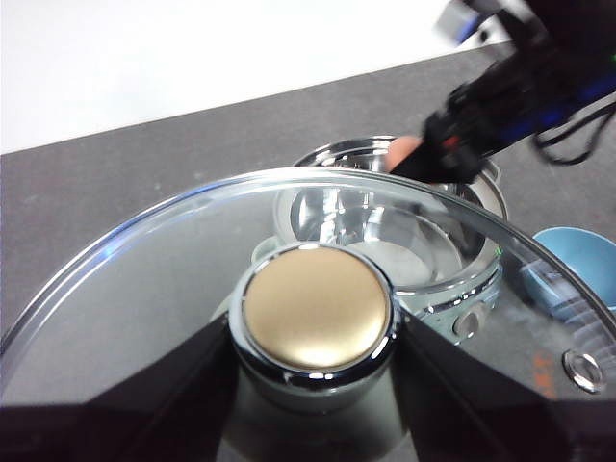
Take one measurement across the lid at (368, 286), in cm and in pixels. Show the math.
Physical size ≈ 20.7 cm
Edge pixels: (42, 290), (584, 285)
Apparent size = sqrt((584 - 42)^2 + (290 - 285)^2) = 542 px
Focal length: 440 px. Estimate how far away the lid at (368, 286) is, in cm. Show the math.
Distance from the camera = focal length * physical size / apparent size = 440 * 20.7 / 542 = 16.8 cm
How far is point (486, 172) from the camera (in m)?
0.487
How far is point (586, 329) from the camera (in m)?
0.166
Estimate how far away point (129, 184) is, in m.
0.710
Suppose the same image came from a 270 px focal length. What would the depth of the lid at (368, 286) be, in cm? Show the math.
Distance from the camera = focal length * physical size / apparent size = 270 * 20.7 / 542 = 10.3 cm
